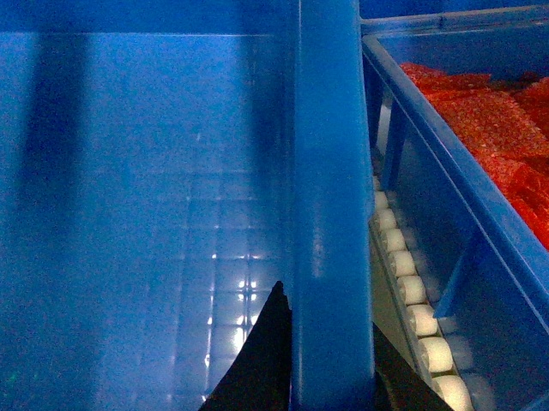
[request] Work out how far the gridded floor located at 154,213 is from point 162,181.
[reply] 2.5 centimeters
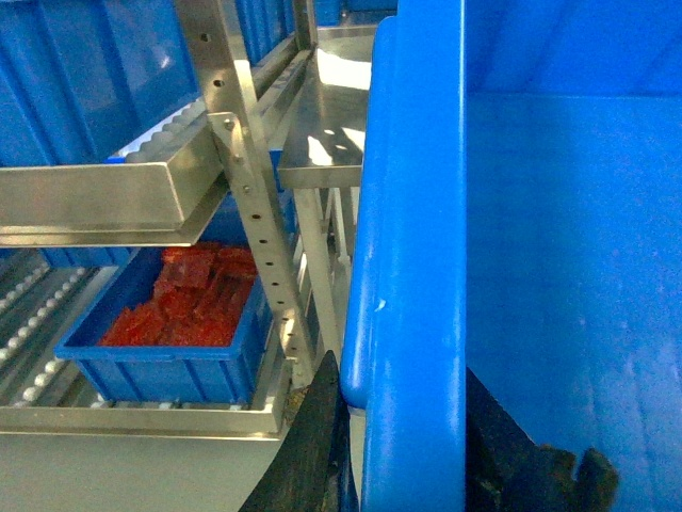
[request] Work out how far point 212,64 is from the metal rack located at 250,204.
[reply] 19.7 centimeters
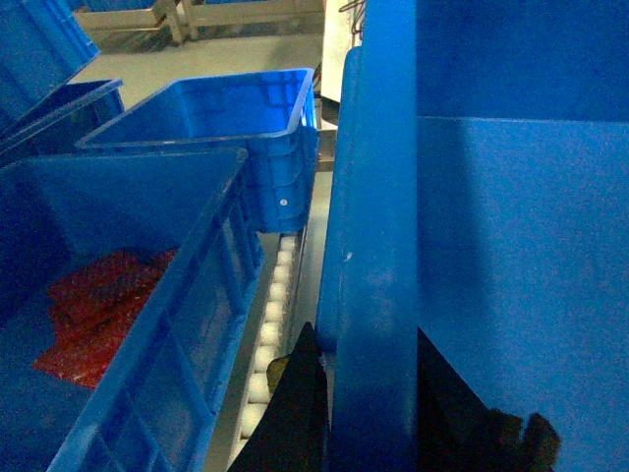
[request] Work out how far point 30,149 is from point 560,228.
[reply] 75.3 centimeters
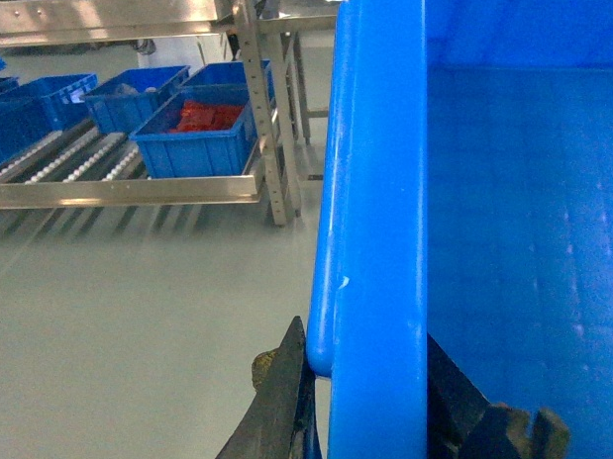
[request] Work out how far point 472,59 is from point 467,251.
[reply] 12.7 centimeters
